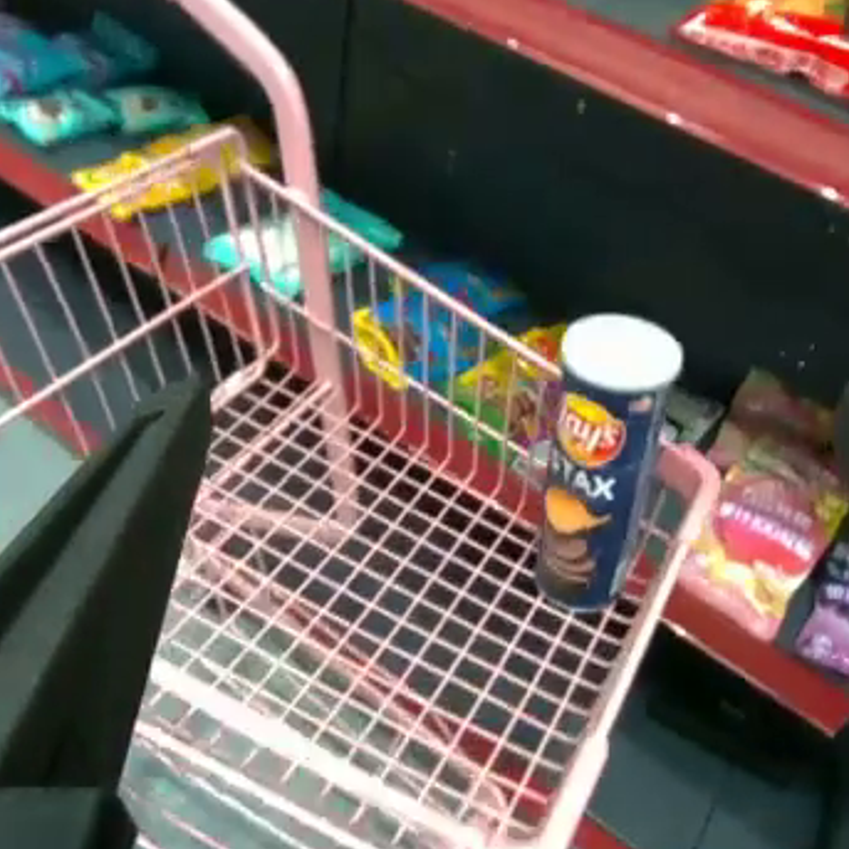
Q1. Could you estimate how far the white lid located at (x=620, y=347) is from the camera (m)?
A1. 0.468 m.

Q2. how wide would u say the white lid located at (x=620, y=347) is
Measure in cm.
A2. 6.8 cm.

